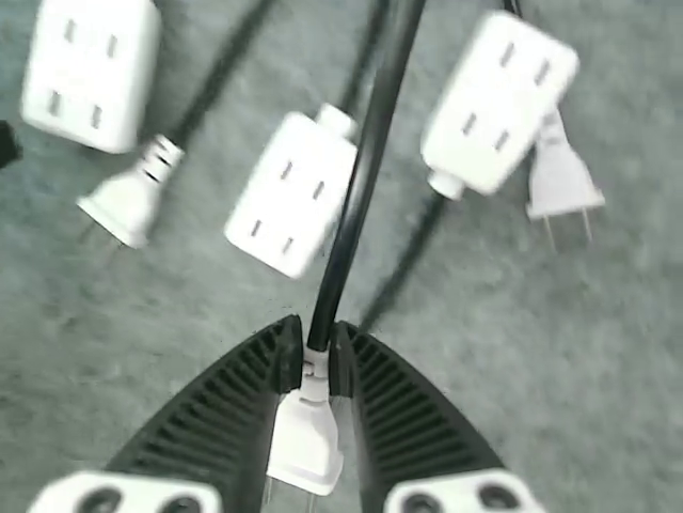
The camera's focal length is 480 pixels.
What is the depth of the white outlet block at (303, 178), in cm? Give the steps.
Physical size ≈ 5.8 cm
Opposite edges: (259, 259), (341, 111)
Size in the image = √((341 − 259)² + (259 − 111)²) = 169 px
Distance = focal length × physical size ÷ size in the image = 480 × 5.8 ÷ 169 = 16.5 cm
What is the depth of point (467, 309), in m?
0.194
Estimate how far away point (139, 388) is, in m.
0.203
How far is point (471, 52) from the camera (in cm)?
14.7
